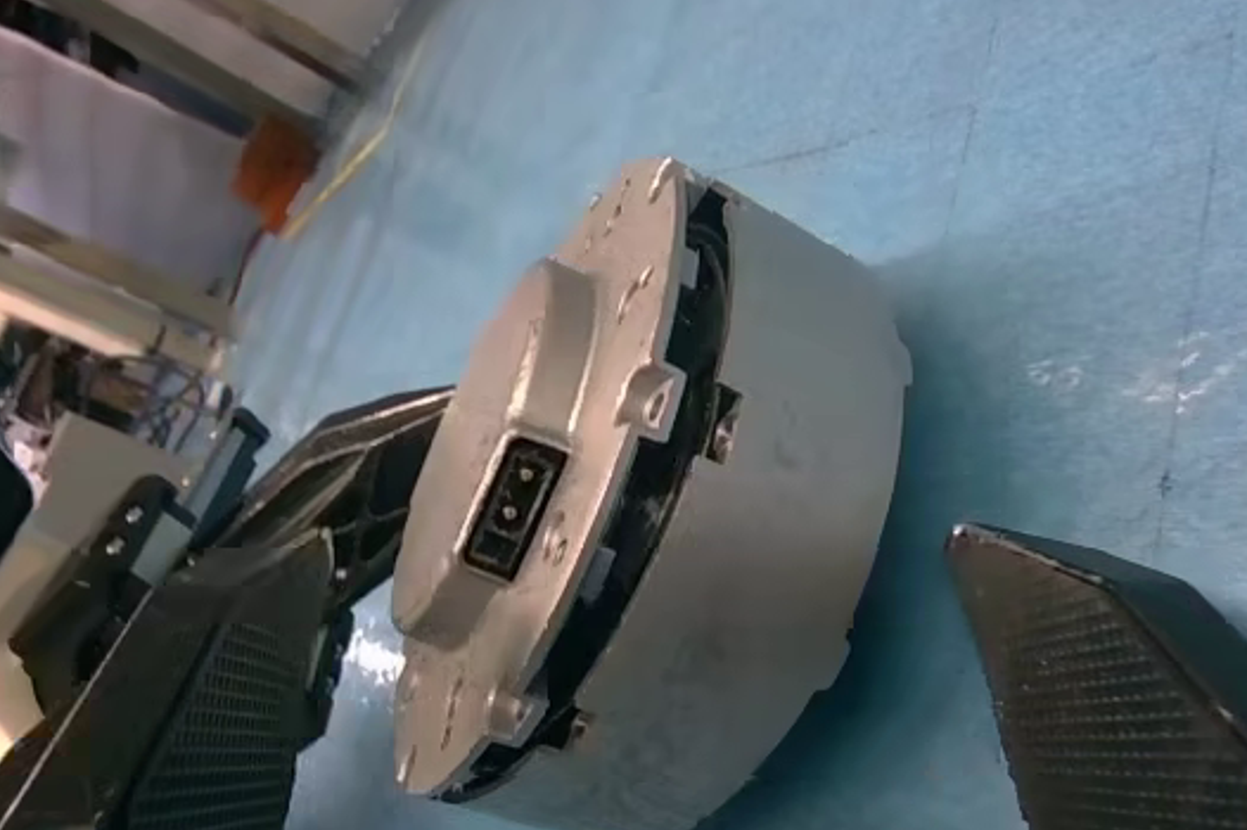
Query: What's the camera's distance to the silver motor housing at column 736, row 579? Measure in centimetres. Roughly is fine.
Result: about 11 centimetres
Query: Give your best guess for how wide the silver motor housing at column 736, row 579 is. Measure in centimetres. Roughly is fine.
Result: about 6 centimetres
